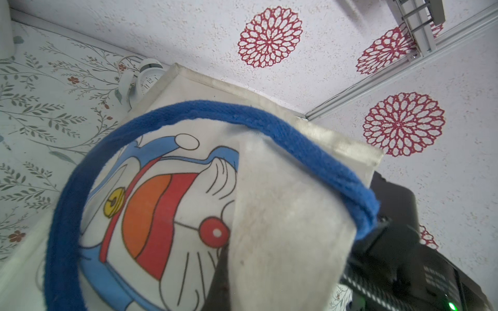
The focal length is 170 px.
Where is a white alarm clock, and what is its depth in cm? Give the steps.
Pixel: (137, 82)
Edge pixels: (119, 92), (149, 58)
Size in the image = sqrt((149 - 119)^2 + (92 - 58)^2) = 45 px
True size ≈ 9.3 cm
Depth = focal length * true size / size in the image = 170 * 9.3 / 45 = 35.1 cm
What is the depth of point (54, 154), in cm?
27.3
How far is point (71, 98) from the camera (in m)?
0.310
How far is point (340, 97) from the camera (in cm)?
74.0
